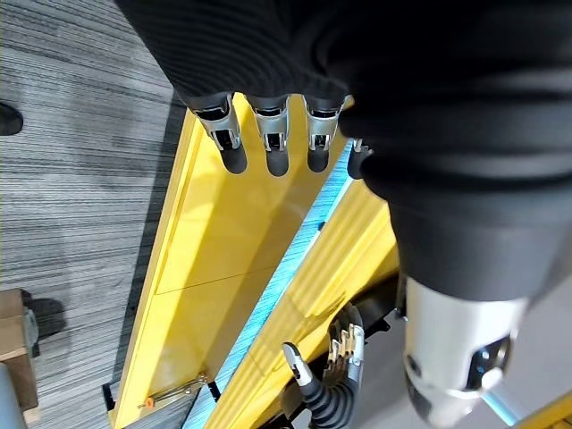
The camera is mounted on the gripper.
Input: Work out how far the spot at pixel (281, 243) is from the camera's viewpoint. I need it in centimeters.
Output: 106.7 centimeters
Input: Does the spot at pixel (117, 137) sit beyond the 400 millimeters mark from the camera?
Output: yes
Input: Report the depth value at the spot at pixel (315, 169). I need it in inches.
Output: 7.8 inches
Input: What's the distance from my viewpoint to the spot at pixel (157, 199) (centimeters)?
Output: 90.6 centimeters
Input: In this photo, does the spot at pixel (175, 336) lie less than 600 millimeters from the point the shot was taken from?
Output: no
